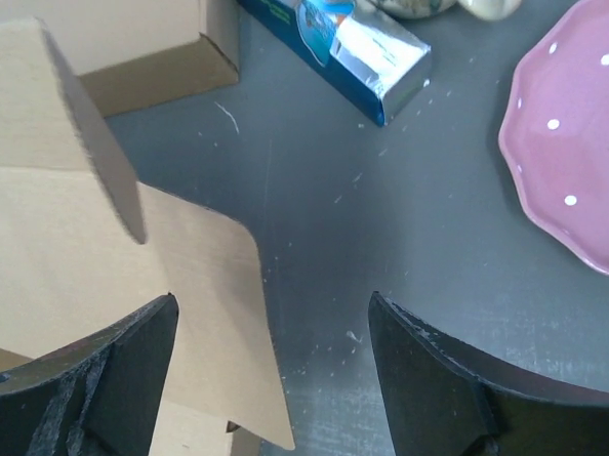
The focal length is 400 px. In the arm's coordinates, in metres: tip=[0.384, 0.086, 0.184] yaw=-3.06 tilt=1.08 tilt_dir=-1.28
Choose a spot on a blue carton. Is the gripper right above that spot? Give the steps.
Blue carton: at (368, 56)
Going straight down, the gripper lands at: (355, 310)
Gap right in the image ≈ 0.023 m
Gap up in the image ≈ 0.174 m
Image right, in the arm's axes = (cos(yaw), sin(yaw)) = (cos(-3.06), sin(-3.06)) = (-0.997, -0.082)
Image up, in the arm's axes = (-sin(yaw), cos(yaw)) = (0.082, -0.997)
Move = gap right × image right + gap up × image up = 0.023 × (-0.997, -0.082) + 0.174 × (0.082, -0.997) = (-0.009, -0.175) m
Target = tip + move = (0.384, 0.086) + (-0.009, -0.175) = (0.375, -0.089) m
Distance to move = √((-0.009)² + (-0.175)²) = 0.175 m
Lined up (within 0.02 m)? 0.175 ≥ 0.02, so no
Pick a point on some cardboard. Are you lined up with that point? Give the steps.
Cardboard: at (143, 53)
Going straight down, the gripper lands at: (355, 310)
Gap right in the image ≈ -0.154 m
Gap up in the image ≈ 0.205 m
Image right, in the arm's axes = (cos(yaw), sin(yaw)) = (cos(-3.06), sin(-3.06)) = (-0.997, -0.082)
Image up, in the arm's axes = (-sin(yaw), cos(yaw)) = (0.082, -0.997)
Move = gap right × image right + gap up × image up = -0.154 × (-0.997, -0.082) + 0.205 × (0.082, -0.997) = (0.170, -0.192) m
Target = tip + move = (0.384, 0.086) + (0.170, -0.192) = (0.554, -0.106) m
Distance to move = √(0.170² + (-0.192)²) = 0.256 m
Lined up (within 0.02 m)? 0.256 ≥ 0.02, so no
